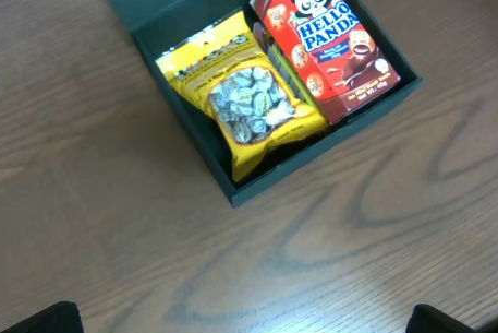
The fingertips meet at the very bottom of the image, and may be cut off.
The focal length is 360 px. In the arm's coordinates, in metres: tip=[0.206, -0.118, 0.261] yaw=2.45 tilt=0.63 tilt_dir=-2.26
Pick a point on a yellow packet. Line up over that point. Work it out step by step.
Yellow packet: at (219, 71)
Spot straight below the gripper: (238, 277)
Gap right in the picture ≈ -0.021 m
Gap up in the picture ≈ 0.203 m
Picture right, in the arm's axes = (cos(yaw), sin(yaw)) = (cos(2.45), sin(2.45)) = (-0.770, 0.638)
Picture up, in the arm's axes = (-sin(yaw), cos(yaw)) = (-0.638, -0.770)
Move = gap right × picture right + gap up × picture up = -0.021 × (-0.770, 0.638) + 0.203 × (-0.638, -0.770) = (-0.113, -0.170) m
New position = tip + move = (0.206, -0.118) + (-0.113, -0.170) = (0.093, -0.288) m
Length of the move = √((-0.113)² + (-0.170)²) = 0.204 m
Lined up before moving (within 0.02 m)? 0.204 ≥ 0.02, so no
